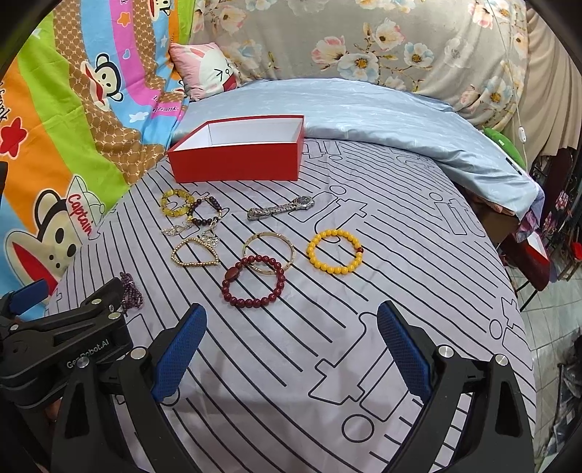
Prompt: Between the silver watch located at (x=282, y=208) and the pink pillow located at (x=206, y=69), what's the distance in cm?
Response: Roughly 97.4 centimeters.

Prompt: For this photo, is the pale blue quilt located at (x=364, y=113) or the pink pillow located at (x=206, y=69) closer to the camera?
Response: Going with the pale blue quilt.

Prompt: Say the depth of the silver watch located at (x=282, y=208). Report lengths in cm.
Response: That's 30.1 centimeters.

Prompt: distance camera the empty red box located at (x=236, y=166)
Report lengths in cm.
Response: The depth is 34.0 centimeters.

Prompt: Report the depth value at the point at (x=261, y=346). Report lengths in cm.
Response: Its depth is about 18.0 centimeters.

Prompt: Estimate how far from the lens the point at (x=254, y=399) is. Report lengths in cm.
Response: I'd estimate 14.6 centimeters.

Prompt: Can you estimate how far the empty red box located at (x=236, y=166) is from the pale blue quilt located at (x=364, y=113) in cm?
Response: 48.1 centimeters or so.

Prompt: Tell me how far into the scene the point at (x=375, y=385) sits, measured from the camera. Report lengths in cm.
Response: Looks like 15.0 centimeters.

